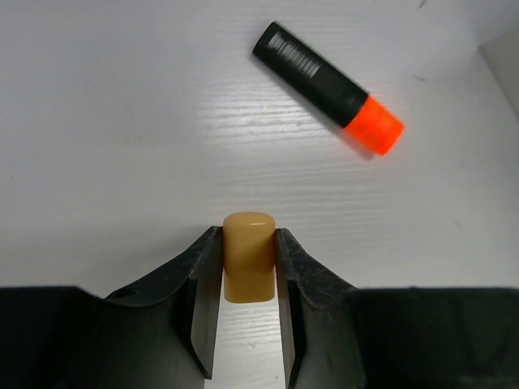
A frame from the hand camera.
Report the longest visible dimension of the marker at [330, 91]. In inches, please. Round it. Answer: 4 in
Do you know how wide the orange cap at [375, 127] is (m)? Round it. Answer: 0.03 m
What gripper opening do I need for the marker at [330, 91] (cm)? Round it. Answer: 2 cm
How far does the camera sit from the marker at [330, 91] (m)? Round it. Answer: 0.19 m
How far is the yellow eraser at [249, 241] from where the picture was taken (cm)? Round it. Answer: 14 cm
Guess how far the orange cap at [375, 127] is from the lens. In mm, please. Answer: 193 mm
